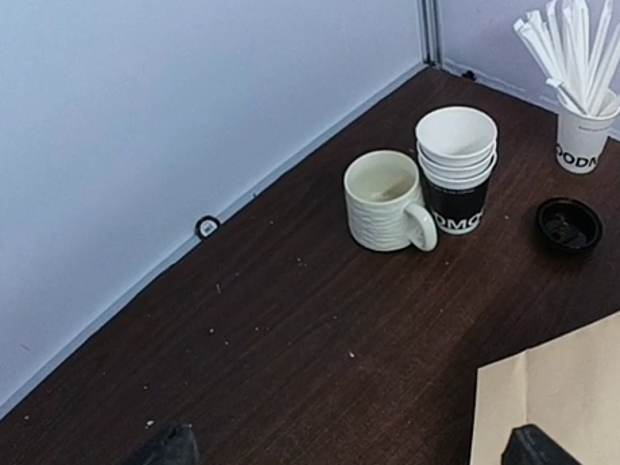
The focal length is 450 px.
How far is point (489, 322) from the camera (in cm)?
47.6
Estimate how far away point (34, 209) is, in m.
0.46
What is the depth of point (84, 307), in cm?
56.4
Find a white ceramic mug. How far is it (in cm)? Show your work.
Position in the image: (390, 217)
Endpoints: (382, 151), (395, 250)
Apparent size = sqrt((395 - 382)^2 + (250 - 151)^2) = 100 px
True size: about 12.3 cm
Depth = focal length * true size / apparent size = 450 * 12.3 / 100 = 55.4 cm
